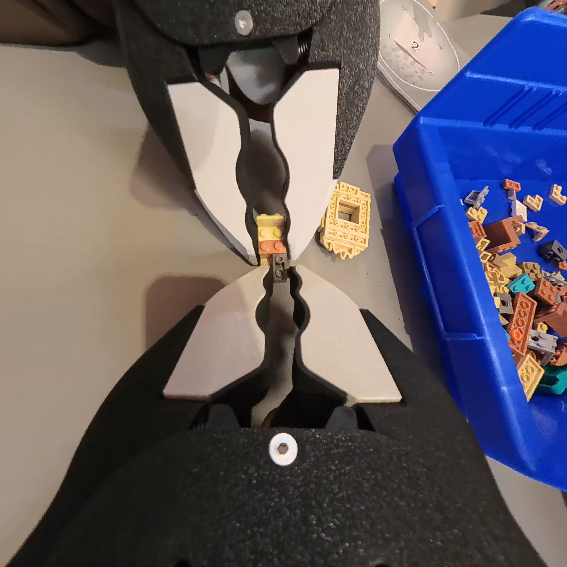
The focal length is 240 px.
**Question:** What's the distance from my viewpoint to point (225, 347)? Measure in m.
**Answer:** The depth is 0.078 meters.

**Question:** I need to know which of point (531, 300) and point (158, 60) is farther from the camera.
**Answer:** The more distant is point (531, 300).

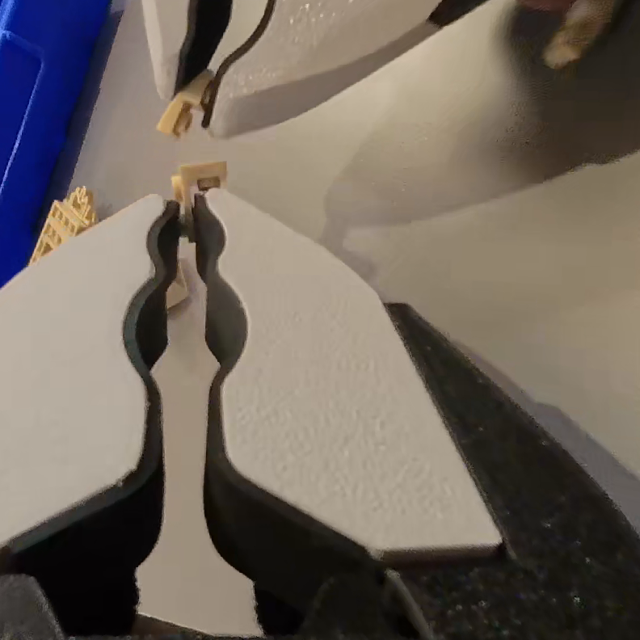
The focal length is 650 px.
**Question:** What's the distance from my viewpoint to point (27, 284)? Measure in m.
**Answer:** The depth is 0.092 meters.

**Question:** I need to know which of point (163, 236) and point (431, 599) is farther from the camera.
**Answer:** The more distant is point (163, 236).

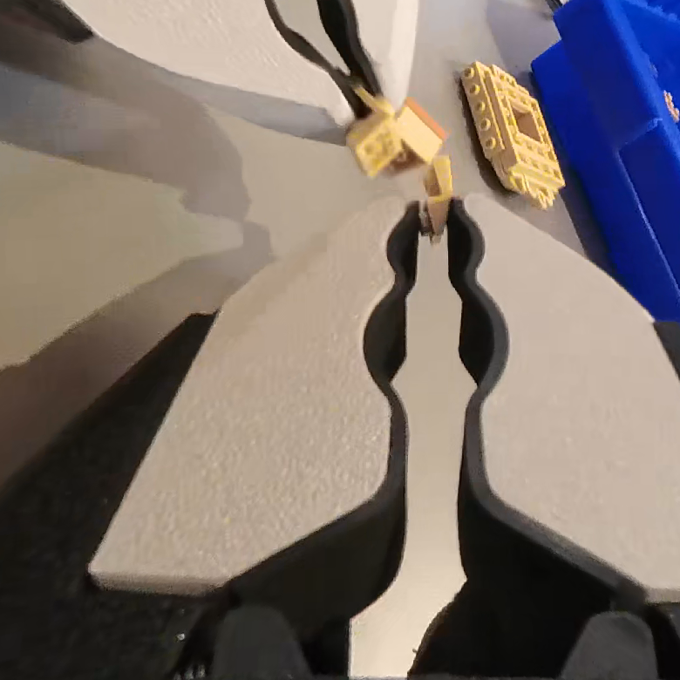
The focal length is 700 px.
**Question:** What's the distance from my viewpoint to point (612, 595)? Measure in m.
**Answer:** The depth is 0.065 meters.

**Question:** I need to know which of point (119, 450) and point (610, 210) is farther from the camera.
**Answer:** The more distant is point (610, 210).

